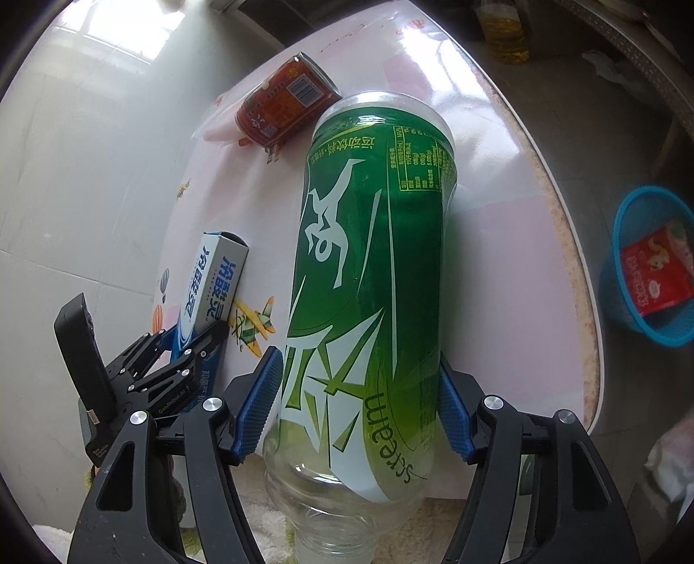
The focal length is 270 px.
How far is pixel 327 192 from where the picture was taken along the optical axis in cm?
9.9

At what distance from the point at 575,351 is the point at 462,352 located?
6.0cm

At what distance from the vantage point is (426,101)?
0.568 feet

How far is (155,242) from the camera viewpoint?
430 millimetres

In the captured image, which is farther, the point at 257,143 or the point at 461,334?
the point at 257,143

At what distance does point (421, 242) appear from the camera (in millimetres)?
94

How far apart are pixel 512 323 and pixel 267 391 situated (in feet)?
0.386

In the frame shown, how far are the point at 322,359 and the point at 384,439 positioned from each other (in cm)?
3.5

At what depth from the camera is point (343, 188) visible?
96 mm

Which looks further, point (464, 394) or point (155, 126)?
point (155, 126)

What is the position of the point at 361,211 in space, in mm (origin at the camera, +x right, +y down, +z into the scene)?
(1, -26, 93)

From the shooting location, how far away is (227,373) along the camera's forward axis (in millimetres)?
205

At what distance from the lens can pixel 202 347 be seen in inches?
6.83

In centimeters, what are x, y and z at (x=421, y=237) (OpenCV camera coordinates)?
(2.3, -1.7, 9.4)

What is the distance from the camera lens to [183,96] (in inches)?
18.31

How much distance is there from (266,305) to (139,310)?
0.401 metres

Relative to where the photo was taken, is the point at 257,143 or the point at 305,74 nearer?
the point at 305,74
